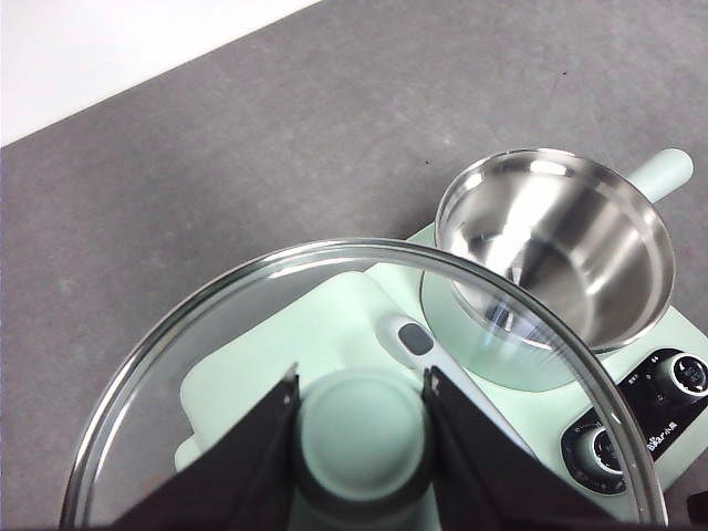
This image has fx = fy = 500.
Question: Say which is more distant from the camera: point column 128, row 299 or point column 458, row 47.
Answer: point column 458, row 47

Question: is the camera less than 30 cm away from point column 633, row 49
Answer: no

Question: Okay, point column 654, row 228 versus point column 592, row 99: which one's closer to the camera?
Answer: point column 654, row 228

